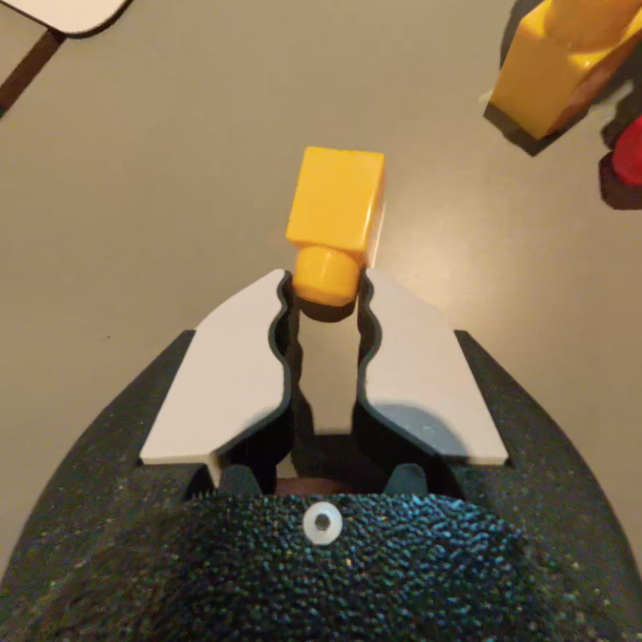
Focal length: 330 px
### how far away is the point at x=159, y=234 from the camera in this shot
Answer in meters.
~0.170 metres

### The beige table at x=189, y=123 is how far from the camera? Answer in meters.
~0.177 metres

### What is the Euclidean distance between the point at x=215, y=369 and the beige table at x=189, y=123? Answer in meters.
~0.162 metres

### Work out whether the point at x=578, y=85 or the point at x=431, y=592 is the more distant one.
the point at x=578, y=85

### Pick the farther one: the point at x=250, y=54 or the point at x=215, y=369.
the point at x=250, y=54

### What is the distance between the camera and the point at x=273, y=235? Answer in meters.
~0.158 metres

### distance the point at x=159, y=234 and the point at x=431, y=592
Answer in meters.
~0.179 metres

